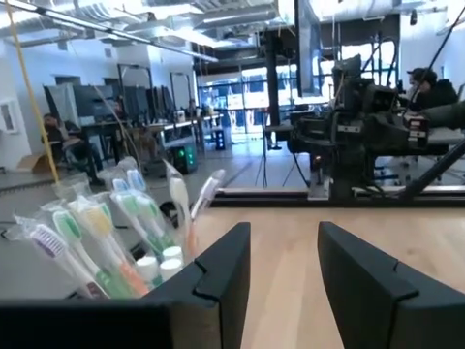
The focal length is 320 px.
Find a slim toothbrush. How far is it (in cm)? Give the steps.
Pixel: (94, 214)
Endpoints: (91, 207), (136, 293)
Size in pixels = sqrt((136 - 91)^2 + (293 - 207)^2) = 97 px
Physical size ≈ 9.4 cm
Depth = focal length * physical size / size in pixels = 320 * 9.4 / 97 = 31.0 cm
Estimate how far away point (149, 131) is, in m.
4.588
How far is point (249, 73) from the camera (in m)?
5.223
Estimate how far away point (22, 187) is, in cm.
428.8
